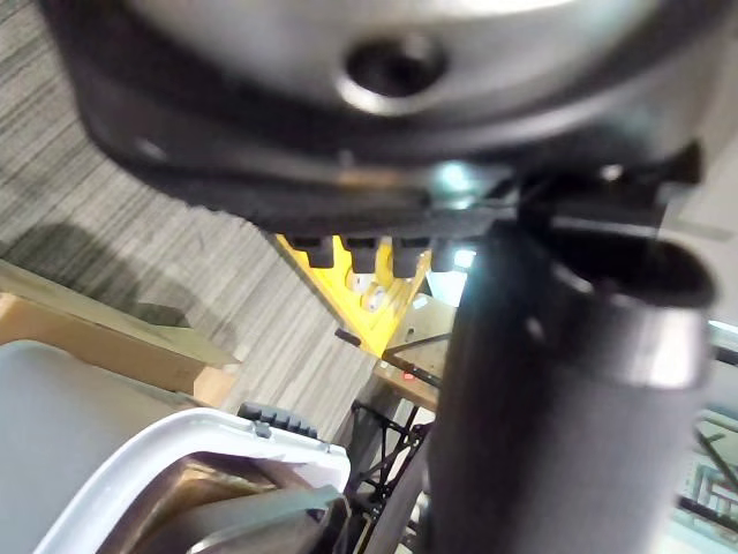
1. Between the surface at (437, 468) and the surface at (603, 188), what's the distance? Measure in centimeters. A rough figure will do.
6 centimeters
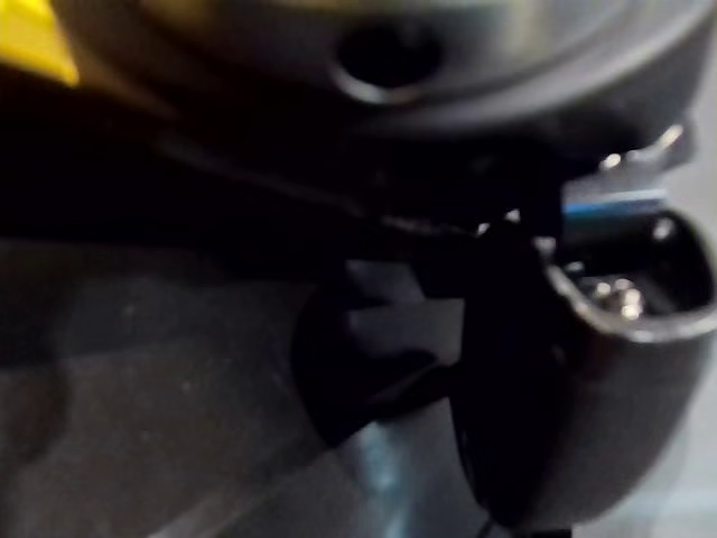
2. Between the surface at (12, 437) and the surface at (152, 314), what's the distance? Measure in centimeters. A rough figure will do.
4 centimeters
